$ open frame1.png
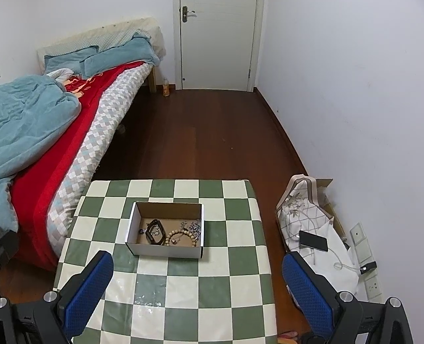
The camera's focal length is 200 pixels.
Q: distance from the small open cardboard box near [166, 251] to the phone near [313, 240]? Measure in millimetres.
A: 673 millimetres
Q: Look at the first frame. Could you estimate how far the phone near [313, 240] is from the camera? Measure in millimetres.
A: 796 millimetres
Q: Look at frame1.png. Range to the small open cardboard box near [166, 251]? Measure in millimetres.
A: 449 millimetres
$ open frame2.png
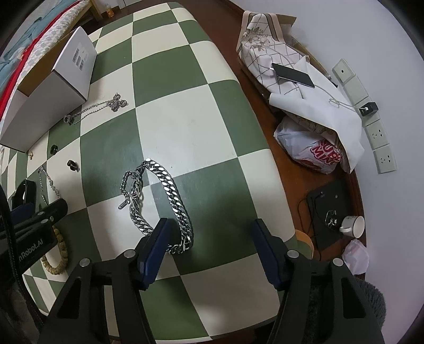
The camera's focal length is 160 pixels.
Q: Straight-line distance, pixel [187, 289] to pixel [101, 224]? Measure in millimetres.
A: 99 millimetres
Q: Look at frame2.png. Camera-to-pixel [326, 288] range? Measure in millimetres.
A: 48 millimetres
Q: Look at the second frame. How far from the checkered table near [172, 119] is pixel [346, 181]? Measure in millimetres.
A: 778 millimetres
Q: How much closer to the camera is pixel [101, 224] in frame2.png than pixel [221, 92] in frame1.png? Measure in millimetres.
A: 2234 millimetres
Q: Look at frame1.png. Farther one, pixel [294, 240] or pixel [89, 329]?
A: pixel [294, 240]
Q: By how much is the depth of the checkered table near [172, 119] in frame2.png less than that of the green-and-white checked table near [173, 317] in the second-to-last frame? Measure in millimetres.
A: 228 millimetres
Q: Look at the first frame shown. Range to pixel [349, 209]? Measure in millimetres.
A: 843 millimetres
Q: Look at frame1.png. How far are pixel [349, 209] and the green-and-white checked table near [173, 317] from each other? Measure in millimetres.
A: 924 millimetres
